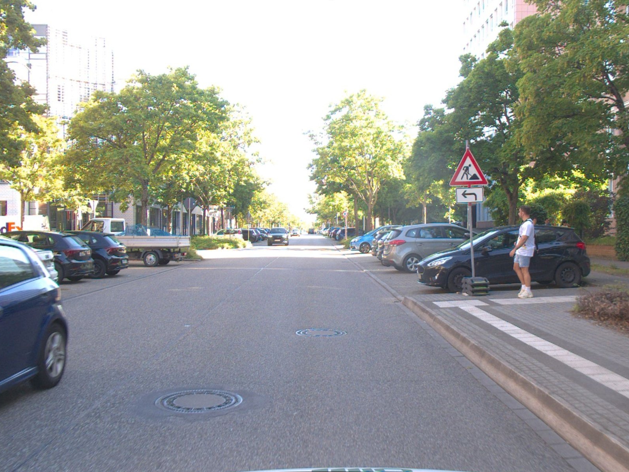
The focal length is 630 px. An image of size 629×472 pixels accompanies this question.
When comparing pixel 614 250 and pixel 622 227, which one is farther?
pixel 614 250

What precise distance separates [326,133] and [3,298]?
46119mm

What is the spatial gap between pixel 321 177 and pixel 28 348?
187 ft

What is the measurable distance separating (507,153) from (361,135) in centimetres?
2691

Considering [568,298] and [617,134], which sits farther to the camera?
[617,134]

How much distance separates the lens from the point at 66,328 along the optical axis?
21.3 ft

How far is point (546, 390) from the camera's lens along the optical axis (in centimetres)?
549

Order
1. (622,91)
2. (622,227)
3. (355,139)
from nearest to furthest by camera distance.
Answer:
(622,91) → (622,227) → (355,139)

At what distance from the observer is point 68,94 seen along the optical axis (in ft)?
195

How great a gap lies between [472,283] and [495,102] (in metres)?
16.4

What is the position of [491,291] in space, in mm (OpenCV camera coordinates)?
(3666, 1090, 13045)

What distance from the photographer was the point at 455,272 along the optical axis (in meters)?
14.4

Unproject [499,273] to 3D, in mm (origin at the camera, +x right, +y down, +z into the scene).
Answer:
(4221, 818, 14355)

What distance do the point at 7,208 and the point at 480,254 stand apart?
172 ft

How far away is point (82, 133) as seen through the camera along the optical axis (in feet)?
100

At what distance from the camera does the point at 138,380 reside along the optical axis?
6.44m

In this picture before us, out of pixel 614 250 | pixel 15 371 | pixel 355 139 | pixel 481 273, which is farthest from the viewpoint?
pixel 355 139

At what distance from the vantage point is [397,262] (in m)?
21.5

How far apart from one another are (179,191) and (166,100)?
1084 inches

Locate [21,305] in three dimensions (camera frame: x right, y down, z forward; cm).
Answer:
(-253, 57, 555)

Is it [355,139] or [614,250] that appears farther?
[355,139]

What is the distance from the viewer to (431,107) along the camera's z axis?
29587 millimetres

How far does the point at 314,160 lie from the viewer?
5322 centimetres
